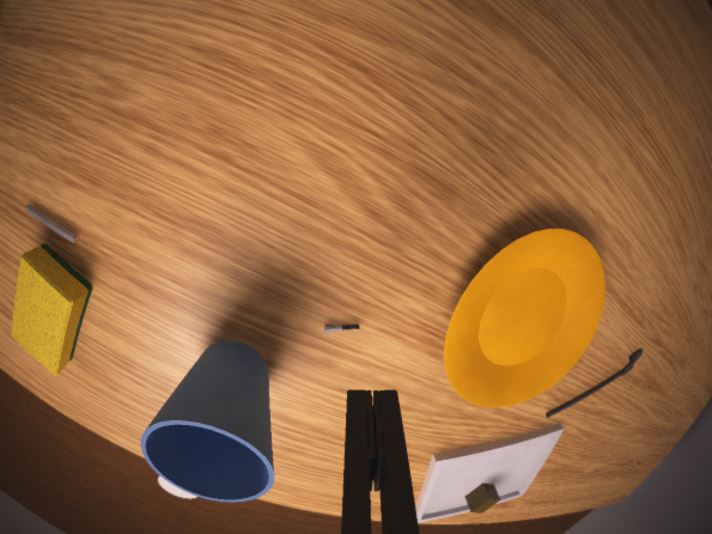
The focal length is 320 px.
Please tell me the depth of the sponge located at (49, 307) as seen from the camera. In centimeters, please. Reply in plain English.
The distance from the camera to the sponge located at (49, 307) is 16 centimeters.

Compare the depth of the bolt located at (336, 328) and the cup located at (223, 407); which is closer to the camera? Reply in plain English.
Looking at the bolt located at (336, 328) and the cup located at (223, 407), what sits nearer the lens is the cup.

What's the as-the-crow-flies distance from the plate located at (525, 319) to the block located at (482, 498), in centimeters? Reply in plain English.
The distance separating the plate located at (525, 319) and the block located at (482, 498) is roughly 25 centimeters.

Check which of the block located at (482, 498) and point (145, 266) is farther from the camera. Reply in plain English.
Between the block located at (482, 498) and point (145, 266), the more distant from the lens is the block located at (482, 498).

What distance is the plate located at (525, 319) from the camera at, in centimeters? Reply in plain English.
The distance from the camera to the plate located at (525, 319) is 24 centimeters.

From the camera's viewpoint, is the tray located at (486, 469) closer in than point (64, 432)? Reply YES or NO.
YES

